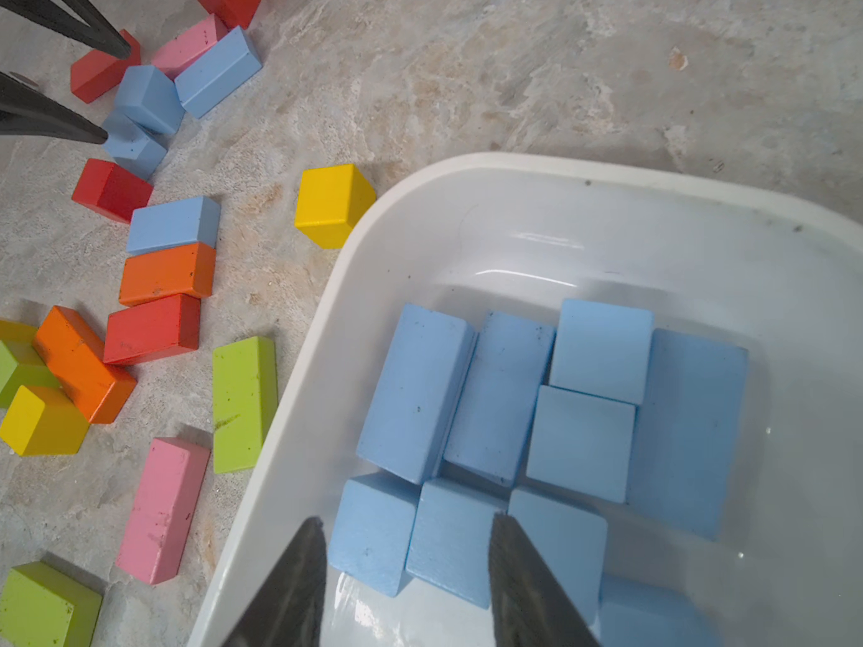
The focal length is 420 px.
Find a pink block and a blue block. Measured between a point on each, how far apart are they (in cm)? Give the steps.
Pink block: pixel (149, 555), depth ≈ 21.2 cm
Blue block: pixel (427, 363), depth ≈ 16.6 cm
Offset in the image plane ≈ 17.0 cm
Depth offset = 21.2 - 16.6 = 4.6 cm
Total distance = sqrt(offset in the image plane^2 + depth offset^2) = sqrt(17.0^2 + 4.6^2) = 17.6 cm
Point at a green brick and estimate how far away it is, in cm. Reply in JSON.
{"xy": [244, 363], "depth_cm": 22.1}
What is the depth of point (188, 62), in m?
0.309
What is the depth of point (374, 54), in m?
0.265
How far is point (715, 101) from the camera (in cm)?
18.5
